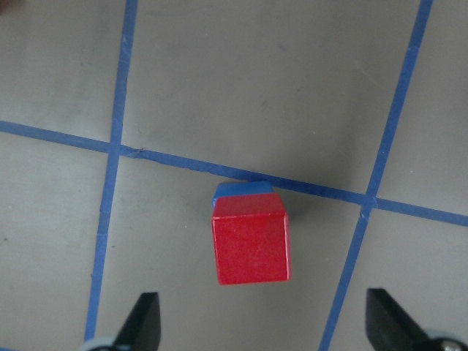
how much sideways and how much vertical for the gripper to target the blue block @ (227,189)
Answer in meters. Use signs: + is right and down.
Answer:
[-0.020, -0.031]
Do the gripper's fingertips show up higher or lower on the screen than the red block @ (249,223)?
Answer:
lower
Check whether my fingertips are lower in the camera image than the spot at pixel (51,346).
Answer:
no
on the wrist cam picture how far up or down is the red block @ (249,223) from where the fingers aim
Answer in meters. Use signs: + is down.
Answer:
-0.020
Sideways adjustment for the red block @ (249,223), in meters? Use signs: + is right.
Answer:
-0.003
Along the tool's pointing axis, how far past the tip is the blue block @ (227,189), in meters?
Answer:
0.135
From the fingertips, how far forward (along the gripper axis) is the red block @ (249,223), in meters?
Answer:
0.062
